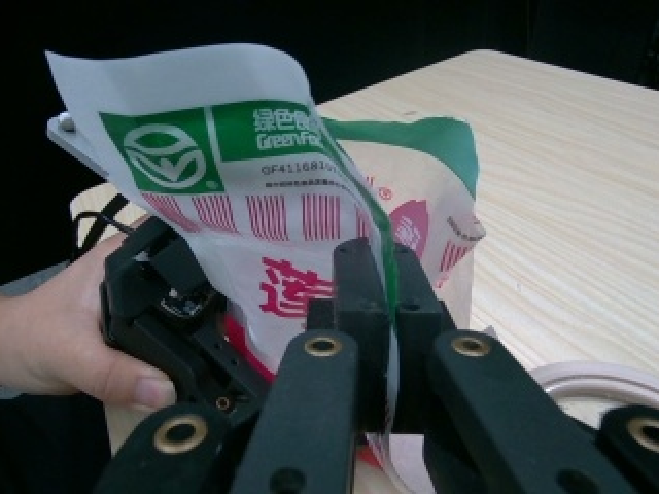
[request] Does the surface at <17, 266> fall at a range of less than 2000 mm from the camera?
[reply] yes
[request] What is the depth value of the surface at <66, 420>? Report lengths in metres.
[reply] 0.346 m
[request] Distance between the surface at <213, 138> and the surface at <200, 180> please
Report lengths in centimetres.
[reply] 1.1 cm
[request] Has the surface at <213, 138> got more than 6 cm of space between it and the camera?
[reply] yes
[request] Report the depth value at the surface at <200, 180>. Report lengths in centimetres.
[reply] 11.3 cm
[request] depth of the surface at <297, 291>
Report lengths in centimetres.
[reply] 14.0 cm
